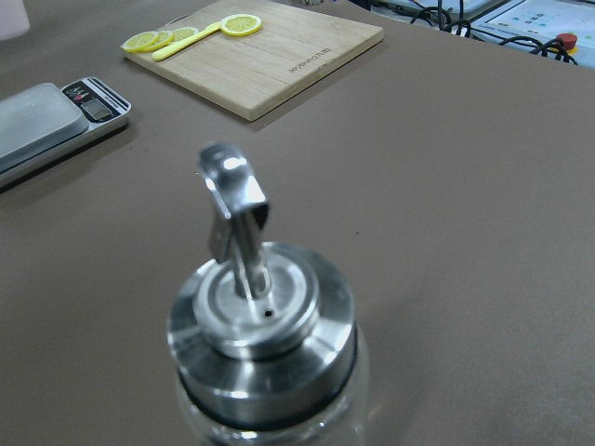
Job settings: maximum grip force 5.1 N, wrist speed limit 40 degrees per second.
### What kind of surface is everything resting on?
Everything sits on a plain, dull brownish-grey tabletop.

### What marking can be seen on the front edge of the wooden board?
Small dark lettering

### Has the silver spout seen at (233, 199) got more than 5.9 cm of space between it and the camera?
Yes.

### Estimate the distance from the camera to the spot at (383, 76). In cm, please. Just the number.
51.8

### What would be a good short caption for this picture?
Metal-topped dispenser near a cutting board with lemon slices

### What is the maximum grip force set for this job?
The maximum grip force is set to 5.1 N.

